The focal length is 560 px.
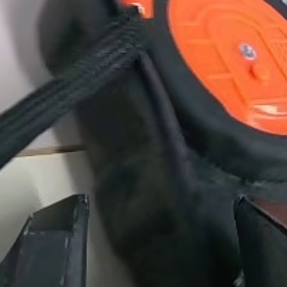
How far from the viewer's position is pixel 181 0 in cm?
13.5

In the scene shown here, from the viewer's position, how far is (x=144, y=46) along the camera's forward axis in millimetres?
122

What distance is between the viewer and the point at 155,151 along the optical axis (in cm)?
11.3

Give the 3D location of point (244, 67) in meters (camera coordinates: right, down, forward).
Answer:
(0.023, -0.017, 0.133)

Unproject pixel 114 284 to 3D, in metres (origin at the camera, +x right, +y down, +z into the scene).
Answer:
(-0.007, 0.032, 0.125)

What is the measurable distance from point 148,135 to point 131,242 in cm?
2.4

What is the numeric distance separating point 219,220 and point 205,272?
0.01 metres

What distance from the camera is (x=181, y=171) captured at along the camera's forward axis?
110 mm

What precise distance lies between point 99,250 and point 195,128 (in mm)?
36

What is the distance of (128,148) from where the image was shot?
12.0cm

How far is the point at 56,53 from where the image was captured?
0.14 meters

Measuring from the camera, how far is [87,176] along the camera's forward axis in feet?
0.47

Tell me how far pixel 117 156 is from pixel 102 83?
16 mm

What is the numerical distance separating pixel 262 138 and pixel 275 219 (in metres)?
0.04

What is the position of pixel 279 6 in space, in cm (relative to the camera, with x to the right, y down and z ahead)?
(3.6, -3.7, 15.7)

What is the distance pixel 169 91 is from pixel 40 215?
0.04 m

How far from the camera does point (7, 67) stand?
14.7cm

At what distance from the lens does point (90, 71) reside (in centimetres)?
11.8
